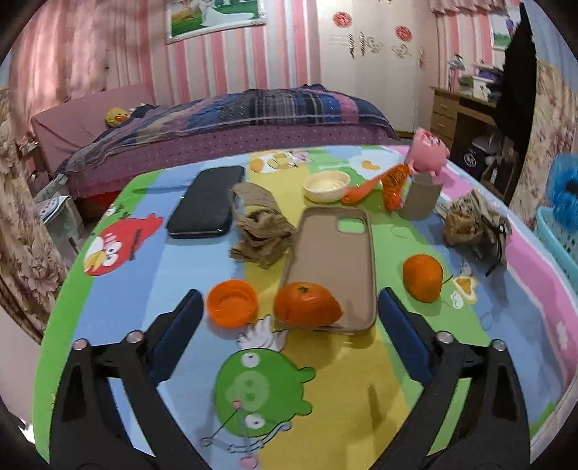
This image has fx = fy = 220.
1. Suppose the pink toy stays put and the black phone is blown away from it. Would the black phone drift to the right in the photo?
No
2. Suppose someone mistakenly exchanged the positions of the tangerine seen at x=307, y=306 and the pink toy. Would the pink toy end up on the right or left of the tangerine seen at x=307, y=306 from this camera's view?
Left
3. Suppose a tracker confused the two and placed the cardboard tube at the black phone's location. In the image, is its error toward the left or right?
Left
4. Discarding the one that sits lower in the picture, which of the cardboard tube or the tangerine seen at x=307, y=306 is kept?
The cardboard tube
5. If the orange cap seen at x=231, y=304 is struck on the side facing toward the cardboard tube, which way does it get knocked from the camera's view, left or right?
Left
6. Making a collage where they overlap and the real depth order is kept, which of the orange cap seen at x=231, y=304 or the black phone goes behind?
The black phone
